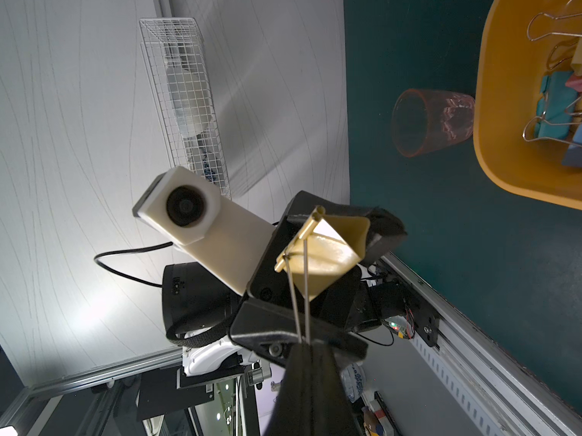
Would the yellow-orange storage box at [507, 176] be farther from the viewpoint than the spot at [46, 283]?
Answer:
no
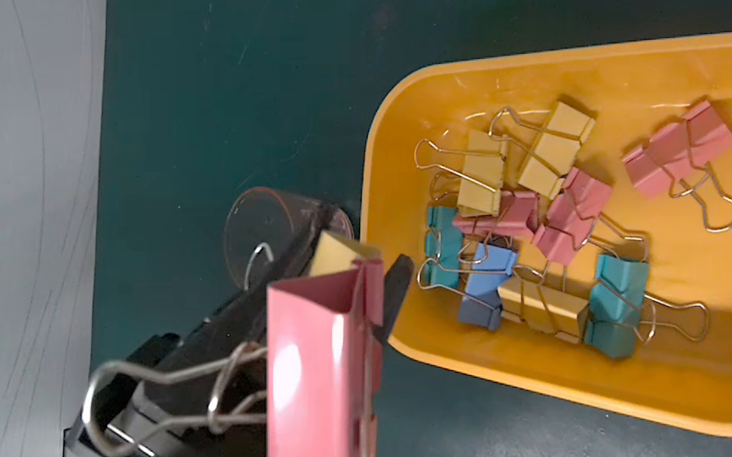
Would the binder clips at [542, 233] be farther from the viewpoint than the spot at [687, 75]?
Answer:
yes
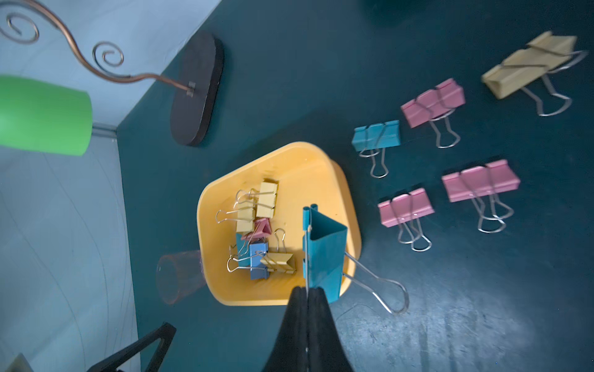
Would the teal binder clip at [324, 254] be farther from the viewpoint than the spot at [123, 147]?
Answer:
no
